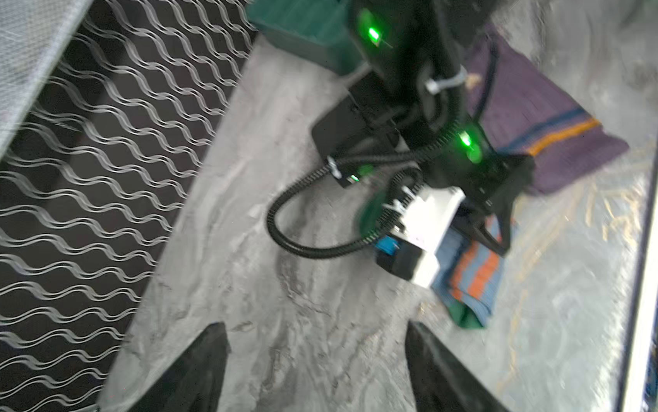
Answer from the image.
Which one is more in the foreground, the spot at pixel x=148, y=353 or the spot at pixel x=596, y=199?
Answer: The spot at pixel x=596, y=199
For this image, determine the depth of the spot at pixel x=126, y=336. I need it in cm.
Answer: 56.2 cm
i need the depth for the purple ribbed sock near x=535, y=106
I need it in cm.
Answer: 32.4 cm
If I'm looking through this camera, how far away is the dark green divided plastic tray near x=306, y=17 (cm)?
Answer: 51.1 cm
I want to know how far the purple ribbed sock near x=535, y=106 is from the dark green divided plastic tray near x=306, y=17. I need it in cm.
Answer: 42.9 cm
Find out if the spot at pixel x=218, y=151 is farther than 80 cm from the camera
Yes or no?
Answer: No
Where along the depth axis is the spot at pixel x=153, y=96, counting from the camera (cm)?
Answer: 53.0 cm
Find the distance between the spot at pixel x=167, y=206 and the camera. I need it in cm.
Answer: 60.3 cm
